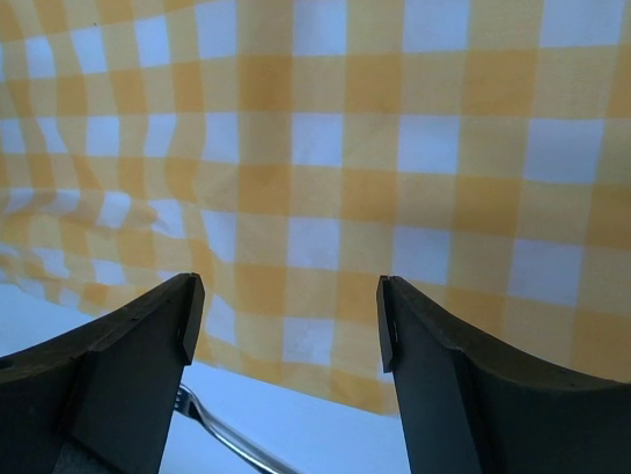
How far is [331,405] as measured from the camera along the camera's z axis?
0.902 ft

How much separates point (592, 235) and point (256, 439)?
0.807ft

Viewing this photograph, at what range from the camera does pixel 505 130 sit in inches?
7.13

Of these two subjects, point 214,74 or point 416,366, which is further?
point 214,74

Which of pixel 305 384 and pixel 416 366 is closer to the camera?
pixel 416 366

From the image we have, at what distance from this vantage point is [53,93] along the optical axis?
0.957 feet

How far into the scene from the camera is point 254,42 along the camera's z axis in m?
0.213

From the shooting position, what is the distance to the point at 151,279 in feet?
0.955

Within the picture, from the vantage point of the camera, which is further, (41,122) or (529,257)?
(41,122)

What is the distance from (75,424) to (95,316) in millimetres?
294

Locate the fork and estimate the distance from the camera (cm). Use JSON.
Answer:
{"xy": [249, 453], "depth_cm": 31.8}

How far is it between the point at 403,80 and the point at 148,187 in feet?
0.544

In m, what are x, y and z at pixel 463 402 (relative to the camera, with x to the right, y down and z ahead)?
(0.024, 0.027, 0.074)

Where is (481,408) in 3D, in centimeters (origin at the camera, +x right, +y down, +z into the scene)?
(2.4, 2.5, 6.7)

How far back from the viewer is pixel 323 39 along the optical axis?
20.1cm

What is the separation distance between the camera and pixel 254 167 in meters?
0.229

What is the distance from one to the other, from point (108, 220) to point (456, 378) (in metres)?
0.277

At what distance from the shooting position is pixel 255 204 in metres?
0.235
